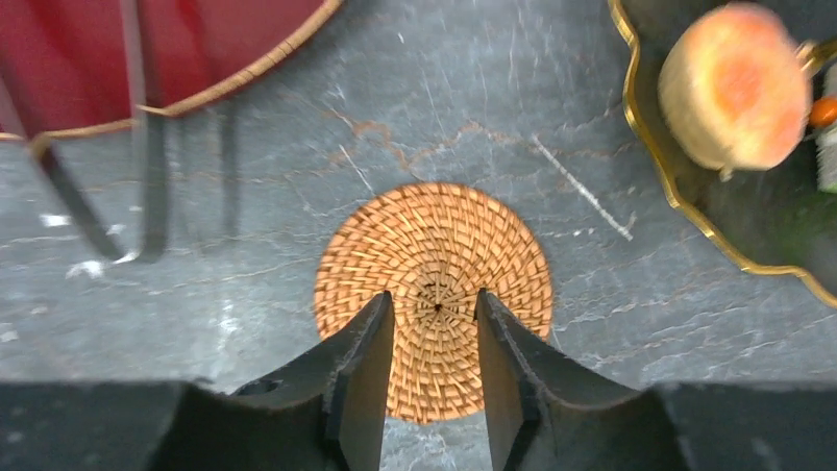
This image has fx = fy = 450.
How far do I shift left or right to line up with the orange cake? A rough figure will do.
Right 113 millimeters.
how far till the fingertips are even with the woven coaster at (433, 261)
A rough figure will do.
Roughly 44 millimeters.
What's the range from the camera to the orange cake? A rough figure will do.
Roughly 169 millimeters.
